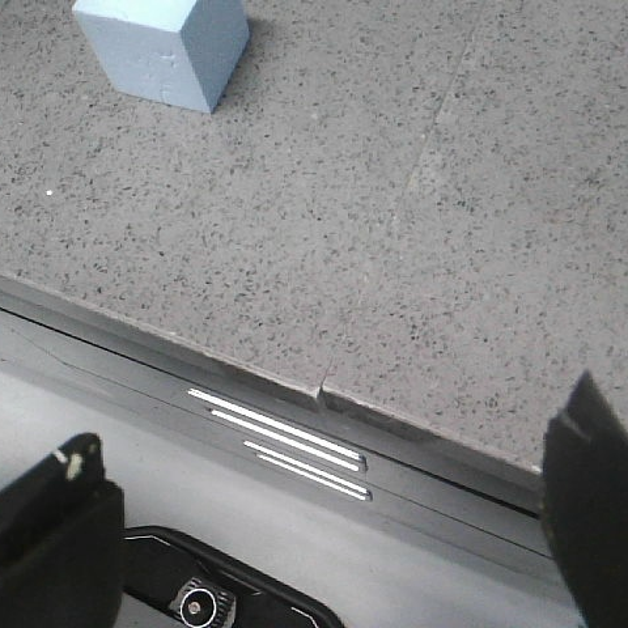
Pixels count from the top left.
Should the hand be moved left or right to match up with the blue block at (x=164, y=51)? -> left
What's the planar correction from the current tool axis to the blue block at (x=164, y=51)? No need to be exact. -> left: 3 inches; up: 3 inches
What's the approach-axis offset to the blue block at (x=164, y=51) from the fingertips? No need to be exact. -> about 10 inches
